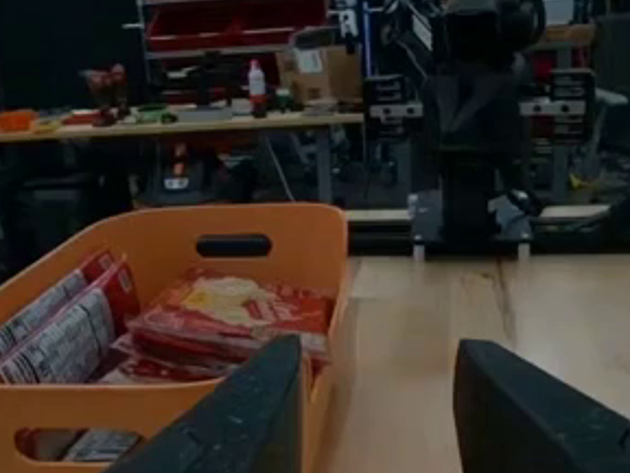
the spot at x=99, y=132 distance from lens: 3.18 m
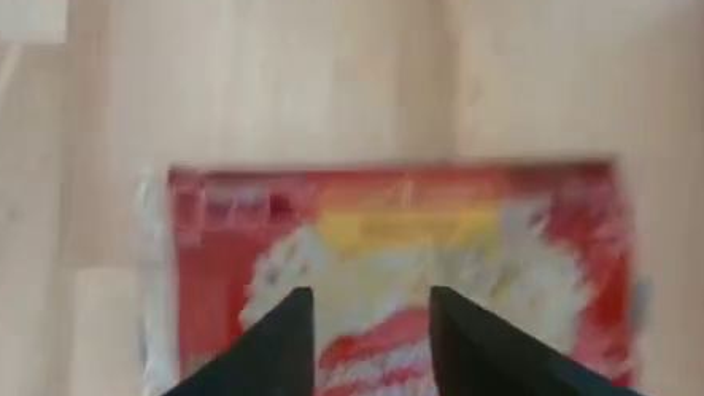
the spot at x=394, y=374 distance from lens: 0.17 m
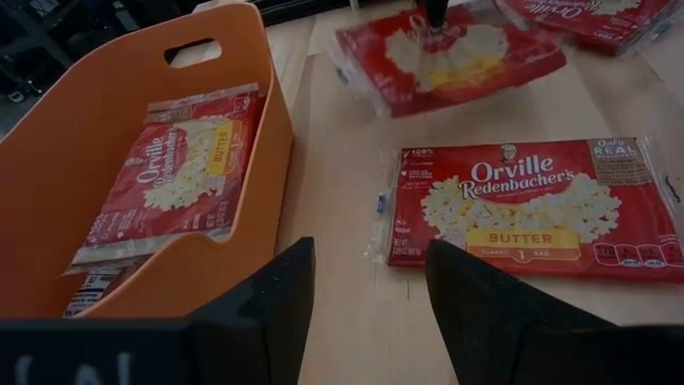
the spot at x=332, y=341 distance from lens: 0.21 m
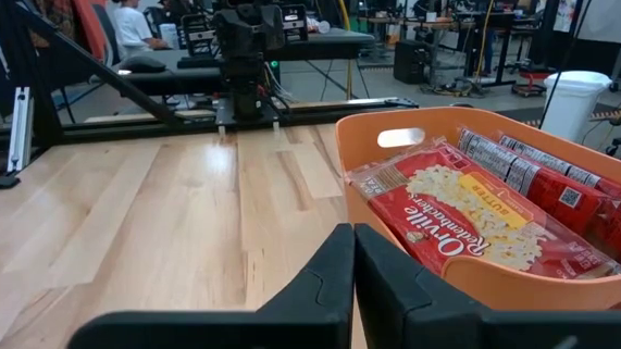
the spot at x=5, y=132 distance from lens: 0.66 m
